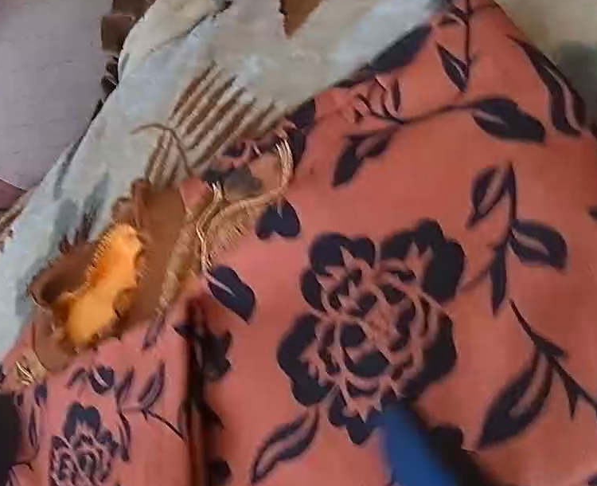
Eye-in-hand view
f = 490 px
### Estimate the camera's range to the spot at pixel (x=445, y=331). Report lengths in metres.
0.152 m

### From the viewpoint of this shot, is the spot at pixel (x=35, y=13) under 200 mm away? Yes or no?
no

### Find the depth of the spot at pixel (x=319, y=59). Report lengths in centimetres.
25.5 cm

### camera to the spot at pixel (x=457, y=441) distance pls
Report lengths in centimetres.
13.5 cm

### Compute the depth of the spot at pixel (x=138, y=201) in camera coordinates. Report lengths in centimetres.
27.0 cm

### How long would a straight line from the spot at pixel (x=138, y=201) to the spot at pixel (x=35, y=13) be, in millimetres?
270 mm

